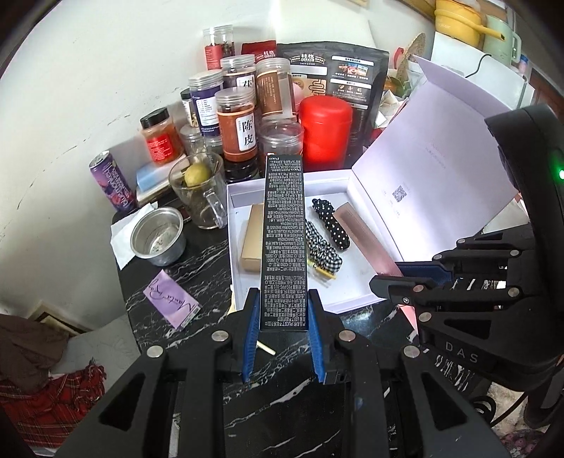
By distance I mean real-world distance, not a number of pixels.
Query: How long would a straight line from the point at column 227, row 137 to the point at column 178, row 74 be?
Result: 20.8 centimetres
Query: Tell me the distance from the viewpoint to the point at column 210, row 113.
Result: 30.2 centimetres
Query: How far is the point at column 178, row 74 from where the picture was taken?
Result: 30.2 centimetres
Query: depth of the point at column 421, row 233
Result: 23.4 centimetres
